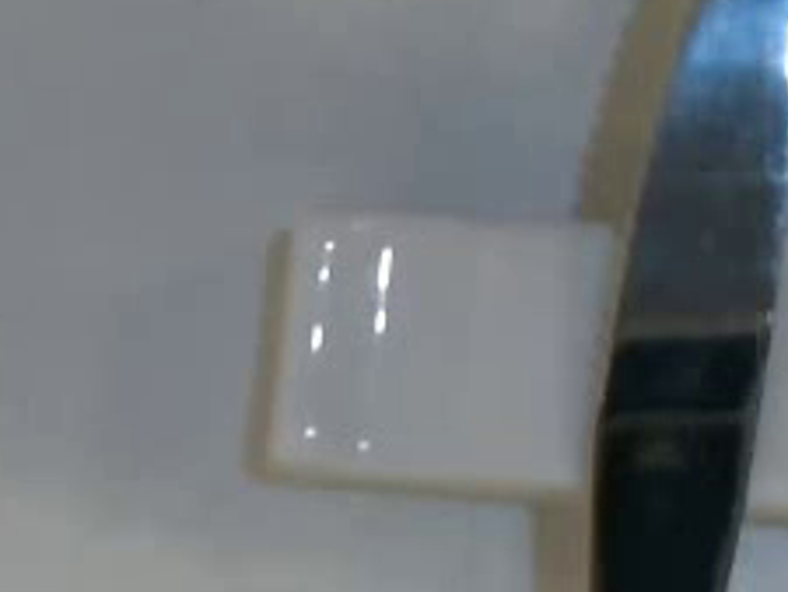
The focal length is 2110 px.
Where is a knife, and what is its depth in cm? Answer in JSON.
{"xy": [688, 362], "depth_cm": 23.8}
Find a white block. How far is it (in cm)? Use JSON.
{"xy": [439, 345], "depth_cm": 24.7}
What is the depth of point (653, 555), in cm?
23.9
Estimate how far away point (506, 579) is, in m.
0.258
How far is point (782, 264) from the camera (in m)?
0.239
